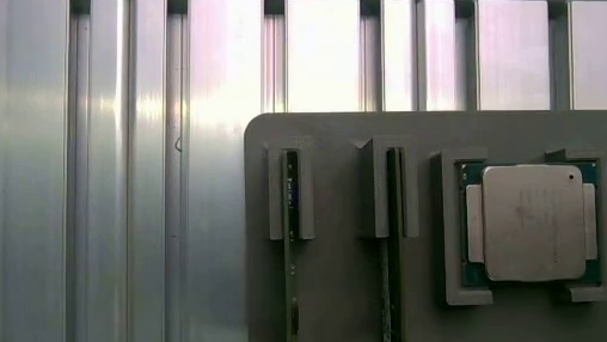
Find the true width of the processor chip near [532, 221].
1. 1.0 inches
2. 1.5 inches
2
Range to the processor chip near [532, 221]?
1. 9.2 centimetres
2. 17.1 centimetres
2
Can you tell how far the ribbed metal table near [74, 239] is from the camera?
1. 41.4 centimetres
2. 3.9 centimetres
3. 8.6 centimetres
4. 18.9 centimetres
4
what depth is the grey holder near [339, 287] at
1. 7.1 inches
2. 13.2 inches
1
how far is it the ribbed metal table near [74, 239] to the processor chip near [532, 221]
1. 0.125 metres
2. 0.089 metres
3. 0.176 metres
3
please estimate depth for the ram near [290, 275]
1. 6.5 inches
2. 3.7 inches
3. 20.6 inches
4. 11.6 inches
1
